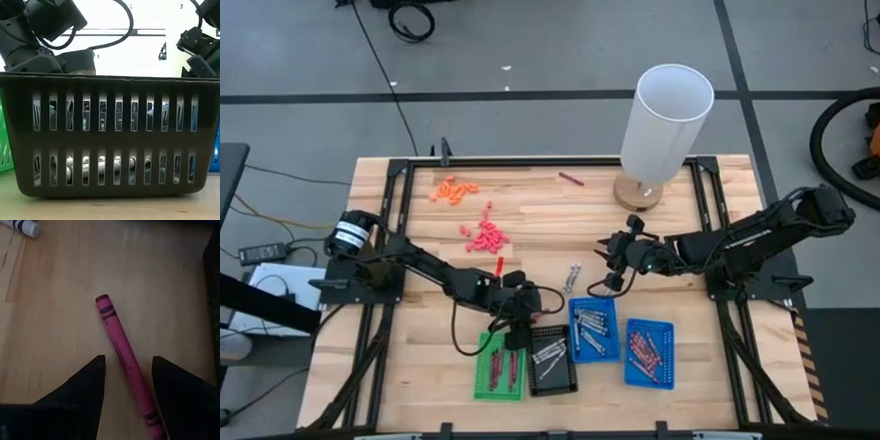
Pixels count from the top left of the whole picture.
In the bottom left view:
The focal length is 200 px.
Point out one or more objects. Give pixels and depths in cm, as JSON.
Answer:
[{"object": "pink-red crayon", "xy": [119, 344], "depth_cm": 10.8}]

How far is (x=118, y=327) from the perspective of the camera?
0.359 feet

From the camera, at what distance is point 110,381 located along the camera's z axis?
0.357 feet

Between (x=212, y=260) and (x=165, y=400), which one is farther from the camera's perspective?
(x=212, y=260)

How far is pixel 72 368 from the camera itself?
0.356 feet

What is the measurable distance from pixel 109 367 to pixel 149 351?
0.082 ft

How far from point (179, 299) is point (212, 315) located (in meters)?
0.021

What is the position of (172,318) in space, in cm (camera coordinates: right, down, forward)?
(3.8, -0.7, 12.0)

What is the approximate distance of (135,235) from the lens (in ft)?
0.424

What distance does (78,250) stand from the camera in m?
0.124

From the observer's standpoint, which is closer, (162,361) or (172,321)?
(162,361)

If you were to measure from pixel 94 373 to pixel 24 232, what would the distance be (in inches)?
3.86

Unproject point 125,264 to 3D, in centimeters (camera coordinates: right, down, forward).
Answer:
(1.0, -4.1, 12.4)

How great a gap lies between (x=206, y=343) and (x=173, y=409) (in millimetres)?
56

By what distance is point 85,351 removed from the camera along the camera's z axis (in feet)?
0.365

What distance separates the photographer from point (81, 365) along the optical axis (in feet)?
0.359

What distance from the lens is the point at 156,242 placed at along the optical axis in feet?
0.425
